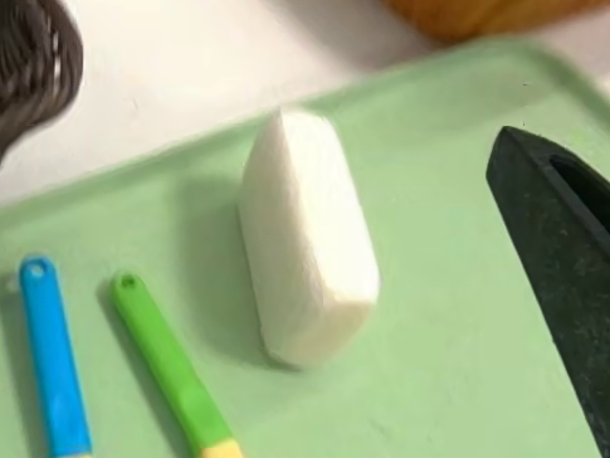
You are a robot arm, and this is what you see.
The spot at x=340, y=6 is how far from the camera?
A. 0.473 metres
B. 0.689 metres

A

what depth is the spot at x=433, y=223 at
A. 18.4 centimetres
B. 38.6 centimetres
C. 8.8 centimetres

B

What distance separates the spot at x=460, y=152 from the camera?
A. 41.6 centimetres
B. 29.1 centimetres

A

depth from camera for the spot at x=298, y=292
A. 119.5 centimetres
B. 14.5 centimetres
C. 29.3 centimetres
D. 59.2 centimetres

C

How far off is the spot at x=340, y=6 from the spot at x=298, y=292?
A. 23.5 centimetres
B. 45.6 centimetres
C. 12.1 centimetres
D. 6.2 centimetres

A

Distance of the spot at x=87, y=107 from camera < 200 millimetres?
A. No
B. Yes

A

